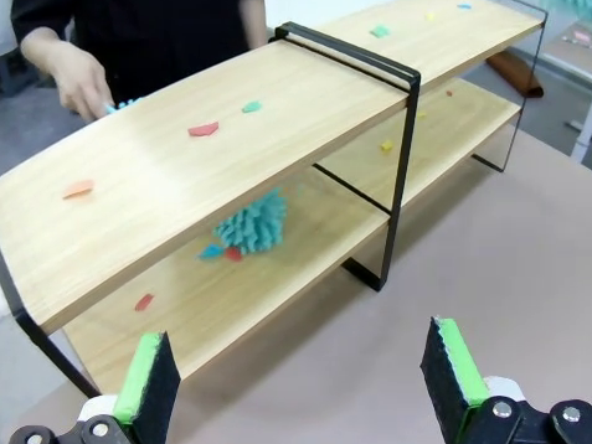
Does point (8, 119) appear deeper in the image than point (277, 169)? True or false?
Answer:
True.
Which is closer to the camera if you compare point (117, 293) and point (155, 233)?
Answer:
Point (155, 233).
Can you tell me whether point (458, 418) or point (586, 258) is closer to the camera?
Answer:
Point (458, 418).
